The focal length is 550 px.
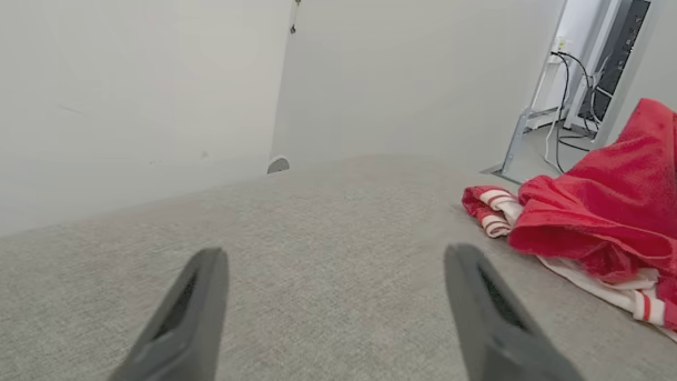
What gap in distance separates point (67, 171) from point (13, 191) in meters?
0.047

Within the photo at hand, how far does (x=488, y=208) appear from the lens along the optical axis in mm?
421

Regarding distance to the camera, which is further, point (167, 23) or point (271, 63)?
point (271, 63)

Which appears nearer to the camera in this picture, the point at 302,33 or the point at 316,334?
the point at 316,334

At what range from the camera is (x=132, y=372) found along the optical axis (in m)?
0.075

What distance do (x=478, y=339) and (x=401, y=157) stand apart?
478 mm

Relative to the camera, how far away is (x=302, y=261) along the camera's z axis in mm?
320

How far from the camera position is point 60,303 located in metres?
0.252

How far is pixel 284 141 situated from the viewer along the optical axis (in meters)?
0.814

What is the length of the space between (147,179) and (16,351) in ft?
1.187

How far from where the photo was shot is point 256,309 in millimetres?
269

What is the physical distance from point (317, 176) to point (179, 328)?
1.245 feet

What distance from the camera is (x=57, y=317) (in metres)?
0.243

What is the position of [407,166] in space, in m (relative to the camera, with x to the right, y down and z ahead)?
(0.068, -0.024, 0.530)

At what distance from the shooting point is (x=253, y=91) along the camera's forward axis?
0.634 m

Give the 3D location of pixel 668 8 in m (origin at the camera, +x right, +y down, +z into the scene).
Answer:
(0.753, -0.415, 1.220)

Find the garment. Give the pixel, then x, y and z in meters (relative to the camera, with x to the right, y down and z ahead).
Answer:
(618,223), at (0.185, 0.022, 0.359)

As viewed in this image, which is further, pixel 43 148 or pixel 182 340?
pixel 43 148
